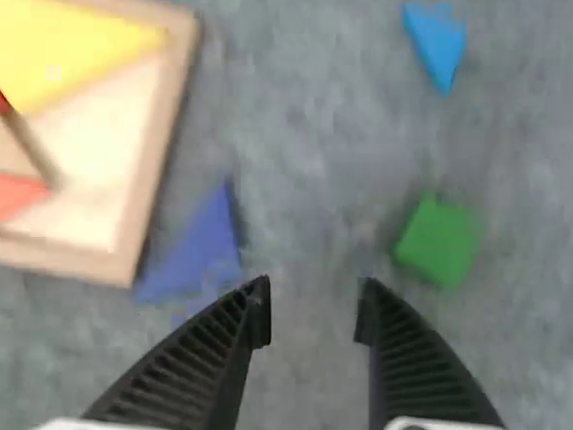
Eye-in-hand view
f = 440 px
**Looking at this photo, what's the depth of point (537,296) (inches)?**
Around 9.0in.

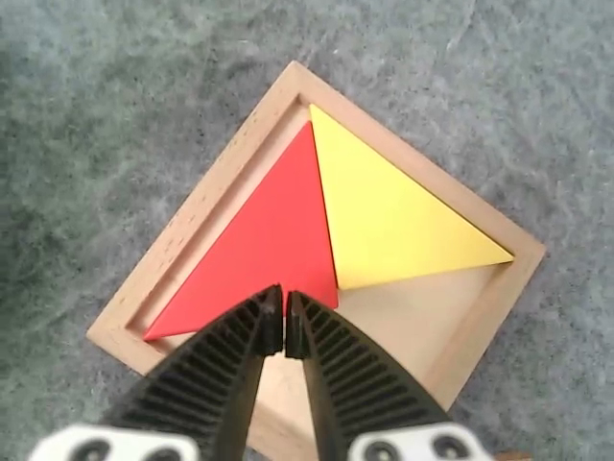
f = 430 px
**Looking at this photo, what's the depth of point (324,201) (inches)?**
Around 6.2in.

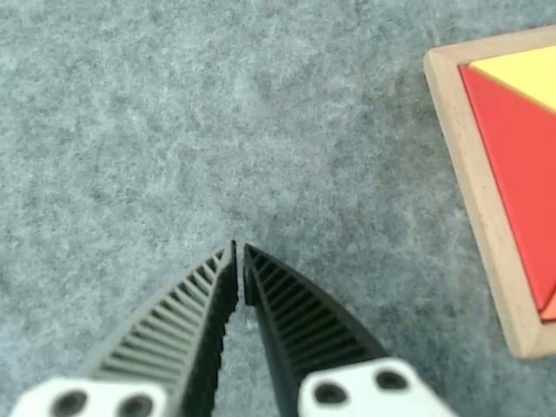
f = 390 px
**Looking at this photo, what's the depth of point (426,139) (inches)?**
Around 6.0in.

